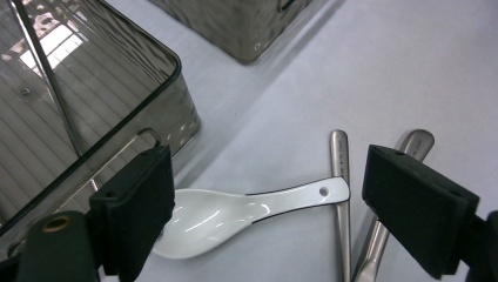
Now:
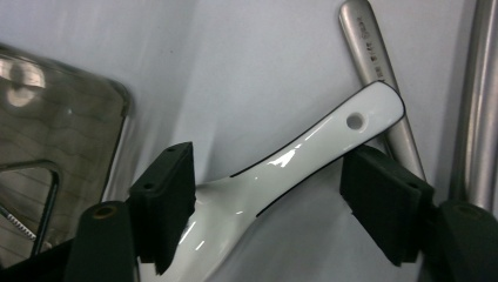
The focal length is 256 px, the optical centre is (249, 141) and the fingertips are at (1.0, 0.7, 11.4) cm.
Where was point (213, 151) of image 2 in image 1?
[237, 177]
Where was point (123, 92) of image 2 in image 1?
[196, 120]
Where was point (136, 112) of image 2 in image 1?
[199, 136]
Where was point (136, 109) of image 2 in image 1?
[200, 135]
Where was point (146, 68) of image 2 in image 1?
[216, 115]
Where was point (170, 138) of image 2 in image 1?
[213, 160]
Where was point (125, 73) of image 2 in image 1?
[202, 112]
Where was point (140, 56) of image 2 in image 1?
[216, 107]
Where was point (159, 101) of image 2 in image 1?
[215, 135]
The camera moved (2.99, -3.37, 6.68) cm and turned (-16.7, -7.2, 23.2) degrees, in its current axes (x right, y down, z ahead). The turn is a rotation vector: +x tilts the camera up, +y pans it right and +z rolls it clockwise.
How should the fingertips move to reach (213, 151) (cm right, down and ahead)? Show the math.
In image 1: (237, 177)
Lens distortion: small
With the camera's turn undone = (237, 177) rotated by (16.7, 7.2, -23.2) degrees = (269, 99)
Parallax in x = 269 - 213 = 56 px
Pixels from centre = 269 - 249 = 20 px
Depth = (focal length * move right - pixels from centre * move ahead) / parallax = (256 * 2.99 - 20 * 6.68) / 56 = (765.44 - 133.6) / 56 = 631.84 / 56 = 11.3 cm
Right of the camera = (x - centre x) * depth / focal length = (213 - 249) * 11.3 / 256 = -1.6 cm
Down from the camera = (y - centre y) * depth / focal length = (151 - 141) * 11.3 / 256 = 0.4 cm
From the fingertips = (right, down, depth) - fingertips = (-1.6, 0.4, 11.3) - (1.0, 0.7, 11.4) = (-2.6, -0.3, -0.1) cm
Between the fingers? maybe
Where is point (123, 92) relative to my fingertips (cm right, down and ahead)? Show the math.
In image 1: (196, 120)
Lens distortion: small
With the camera's turn undone = (196, 120) rotated by (16.7, 7.2, -23.2) degrees = (207, 62)
Parallax in x = 207 - 123 = 84 px
Pixels from centre = 207 - 249 = -42 px
Depth = (focal length * move right - pixels from centre * move ahead) / parallax = (256 * 2.99 - (-42) * 6.68) / 84 = (765.44 - (-280.56)) / 84 = 1046 / 84 = 12.5 cm
Right of the camera = (x - centre x) * depth / focal length = (123 - 249) * 12.5 / 256 = -6.2 cm
Down from the camera = (y - centre y) * depth / focal length = (92 - 141) * 12.5 / 256 = -2.4 cm
From the fingertips = (right, down, depth) - fingertips = (-6.2, -2.4, 12.5) - (1.0, 0.7, 11.4) = (-7.2, -3.1, 1.1) cm
Between the fingers? no
